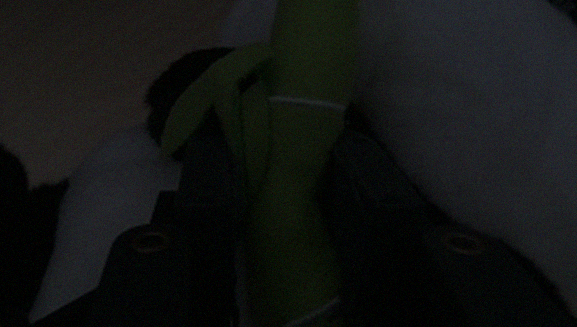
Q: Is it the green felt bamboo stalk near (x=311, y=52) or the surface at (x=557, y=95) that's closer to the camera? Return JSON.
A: {"value": "green felt bamboo stalk near (x=311, y=52)"}
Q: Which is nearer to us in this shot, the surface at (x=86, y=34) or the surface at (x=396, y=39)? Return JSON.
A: {"value": "surface at (x=396, y=39)"}
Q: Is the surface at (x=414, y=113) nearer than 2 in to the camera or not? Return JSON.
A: {"value": false}
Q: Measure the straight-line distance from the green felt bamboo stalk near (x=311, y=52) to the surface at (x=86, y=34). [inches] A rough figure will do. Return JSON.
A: {"value_in": 7}
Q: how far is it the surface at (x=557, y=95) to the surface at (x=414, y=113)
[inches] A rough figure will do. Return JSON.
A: {"value_in": 2}
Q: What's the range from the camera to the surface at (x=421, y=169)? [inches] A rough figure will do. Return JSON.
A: {"value_in": 5}
